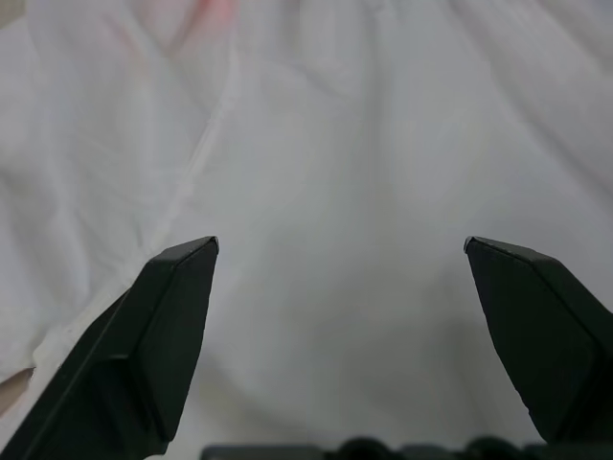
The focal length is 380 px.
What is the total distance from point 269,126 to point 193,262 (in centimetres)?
11.4

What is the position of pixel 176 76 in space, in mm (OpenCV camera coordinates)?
(-71, -85, 207)

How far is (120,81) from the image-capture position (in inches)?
8.49

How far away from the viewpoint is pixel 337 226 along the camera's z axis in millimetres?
145

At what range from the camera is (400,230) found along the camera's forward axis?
0.138 metres

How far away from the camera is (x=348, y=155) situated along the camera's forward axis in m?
0.164

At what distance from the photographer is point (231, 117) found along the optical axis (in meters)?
0.188

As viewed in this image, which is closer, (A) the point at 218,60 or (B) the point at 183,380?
(B) the point at 183,380

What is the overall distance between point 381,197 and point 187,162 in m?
0.095

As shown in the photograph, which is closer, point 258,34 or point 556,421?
point 556,421

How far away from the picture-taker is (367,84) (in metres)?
0.181

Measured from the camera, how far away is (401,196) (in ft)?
0.483

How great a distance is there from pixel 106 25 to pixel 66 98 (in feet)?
0.212

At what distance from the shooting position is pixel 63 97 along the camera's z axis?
0.721 ft

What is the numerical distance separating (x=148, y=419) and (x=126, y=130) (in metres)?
0.171

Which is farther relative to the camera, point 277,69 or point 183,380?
point 277,69

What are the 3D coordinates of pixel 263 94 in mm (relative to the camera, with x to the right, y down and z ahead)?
(-21, -68, 189)

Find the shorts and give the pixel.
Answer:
[335,143]
